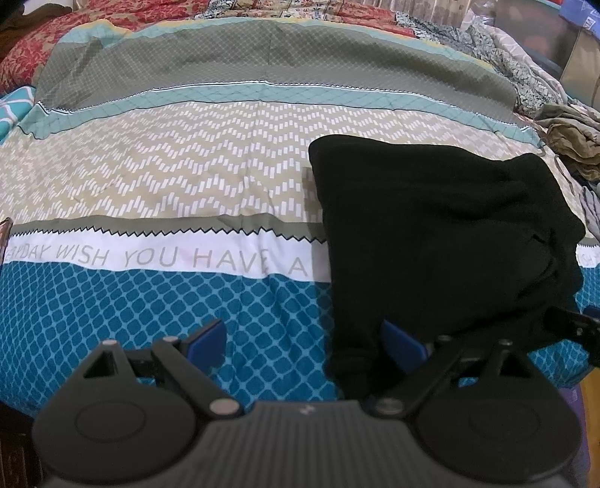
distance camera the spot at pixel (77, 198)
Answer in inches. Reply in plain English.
Seen from the camera, the spot at pixel (77, 198) lies at a depth of 9.2 inches.
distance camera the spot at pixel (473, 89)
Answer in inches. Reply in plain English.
Seen from the camera, the spot at pixel (473, 89) lies at a depth of 21.2 inches.
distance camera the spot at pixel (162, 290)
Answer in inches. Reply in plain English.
Seen from the camera, the spot at pixel (162, 290) lies at a depth of 7.3 inches.
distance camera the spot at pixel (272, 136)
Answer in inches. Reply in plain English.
Seen from the camera, the spot at pixel (272, 136) lies at a depth of 13.0 inches.
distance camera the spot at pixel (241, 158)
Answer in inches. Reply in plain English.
Seen from the camera, the spot at pixel (241, 158) lies at a depth of 11.5 inches.
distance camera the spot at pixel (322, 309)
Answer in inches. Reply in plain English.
Seen from the camera, the spot at pixel (322, 309) lies at a depth of 7.6 inches.
